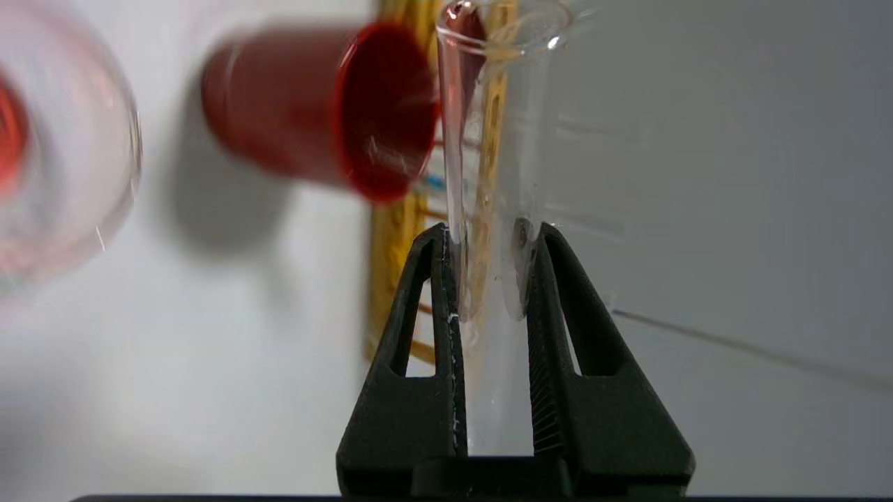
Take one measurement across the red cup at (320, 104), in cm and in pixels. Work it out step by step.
True span ≈ 6.5 cm
Edges: (316, 28), (325, 182)
Apparent span = sqrt((325 - 316)^2 + (182 - 28)^2) = 154 px
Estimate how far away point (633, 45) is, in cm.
44.0
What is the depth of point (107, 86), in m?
0.180
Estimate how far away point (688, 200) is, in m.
0.446
